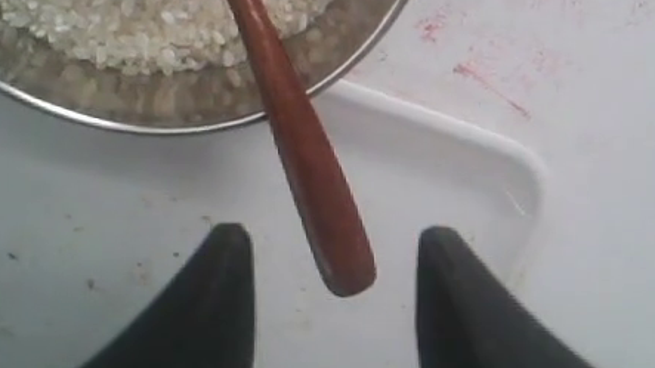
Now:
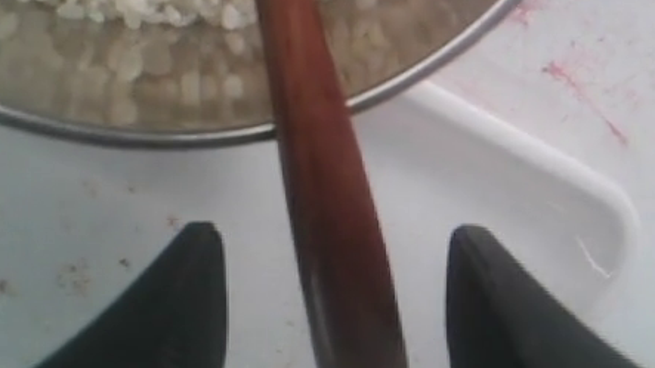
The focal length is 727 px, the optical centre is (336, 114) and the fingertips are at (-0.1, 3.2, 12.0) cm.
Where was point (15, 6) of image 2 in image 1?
[95, 74]
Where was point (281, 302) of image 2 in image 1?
[295, 274]
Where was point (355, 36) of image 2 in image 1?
[310, 59]
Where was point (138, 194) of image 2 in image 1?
[179, 202]
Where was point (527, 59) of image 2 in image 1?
[441, 65]
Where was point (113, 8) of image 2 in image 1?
[155, 64]
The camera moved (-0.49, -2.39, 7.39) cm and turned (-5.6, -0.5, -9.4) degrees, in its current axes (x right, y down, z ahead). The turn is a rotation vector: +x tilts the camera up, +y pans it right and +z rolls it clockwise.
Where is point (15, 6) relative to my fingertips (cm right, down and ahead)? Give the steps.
Same point in image 1: (95, 74)
Lens distortion: small
Corrected for the turn = (95, 74) rotated by (5.6, 0.5, 9.4) degrees = (115, -36)
Parallax in x = 115 - 15 = 100 px
Pixels from centre = 115 - 336 = -221 px
Depth = (focal length * move right - pixels from centre * move ahead) / parallax = (727 * (-0.49) - (-221) * 7.39) / 100 = (-356.23 - (-1633.19)) / 100 = 1276.96 / 100 = 12.8 cm
Right of the camera = (x - centre x) * depth / focal length = (15 - 336) * 12.8 / 727 = -5.7 cm
Down from the camera = (y - centre y) * depth / focal length = (6 - 114) * 12.8 / 727 = -1.9 cm
Offset = (right, down, depth) - fingertips = (-5.7, -1.9, 12.8) - (-0.1, 3.2, 12.0) = (-5.6, -5.1, 0.8) cm
Between the fingers? no
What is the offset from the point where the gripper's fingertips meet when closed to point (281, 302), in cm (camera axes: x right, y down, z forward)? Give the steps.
Same point in image 1: (295, 274)
Lens distortion: small
Corrected for the turn = (295, 274) rotated by (5.6, 0.5, 9.4) degrees = (283, 193)
Parallax in y = 193 - 302 = -109 px
Pixels from centre = 193 - 114 = 79 px
Depth = (focal length * move down - pixels from centre * move ahead) / parallax = (727 * (-2.39) - 79 * 7.39) / (-109) = (-1737.53 - 583.81) / (-109) = -2321.34 / (-109) = 21.3 cm
Right of the camera = (x - centre x) * depth / focal length = (281 - 336) * 21.3 / 727 = -1.6 cm
Down from the camera = (y - centre y) * depth / focal length = (302 - 114) * 21.3 / 727 = 5.5 cm
Offset = (right, down, depth) - fingertips = (-1.6, 5.5, 21.3) - (-0.1, 3.2, 12.0) = (-1.5, 2.3, 9.3) cm
Between the fingers? no
